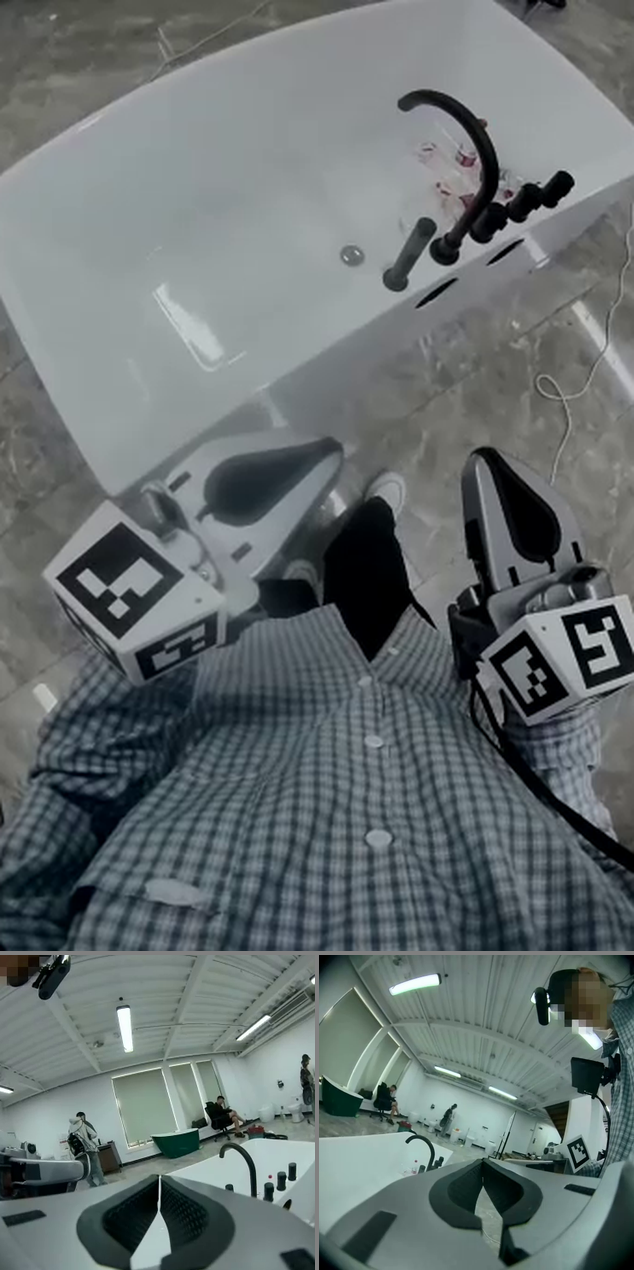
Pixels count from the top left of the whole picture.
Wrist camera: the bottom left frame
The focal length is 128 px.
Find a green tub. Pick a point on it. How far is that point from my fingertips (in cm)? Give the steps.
Where the fingertips would meet: pixel (152, 1172), depth ~ 10.7 cm
Green tub: pixel (178, 1141), depth ~ 300.9 cm
Forward = object depth - fingertip depth = 300.9 - 10.7 = 290.2 cm
Right of the fingertips ~ 43.4 cm
Down from the fingertips ~ 65.3 cm
Total distance = sqrt(forward**2 + right**2 + down**2) = sqrt(290.2**2 + 43.4**2 + 65.3**2) = 300.6 cm
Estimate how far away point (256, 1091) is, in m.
4.157
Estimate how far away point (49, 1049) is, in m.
1.928
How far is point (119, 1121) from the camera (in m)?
3.480
